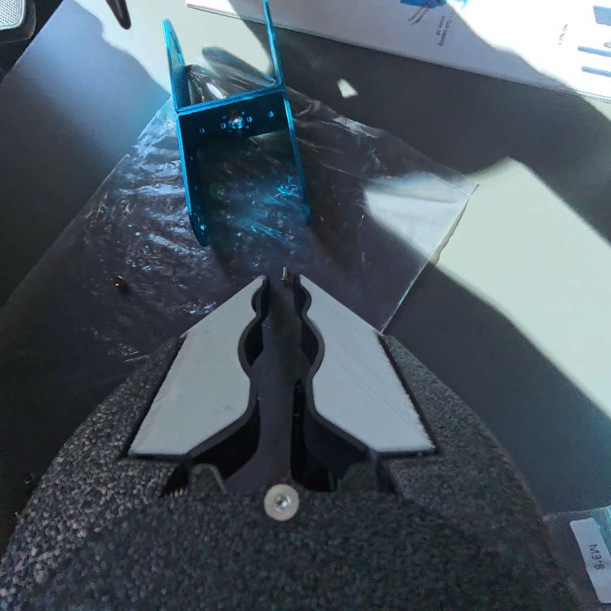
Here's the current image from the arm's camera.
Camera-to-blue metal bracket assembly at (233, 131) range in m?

0.164m

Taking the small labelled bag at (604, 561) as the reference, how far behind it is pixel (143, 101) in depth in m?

0.043m

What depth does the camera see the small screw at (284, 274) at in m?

0.158m

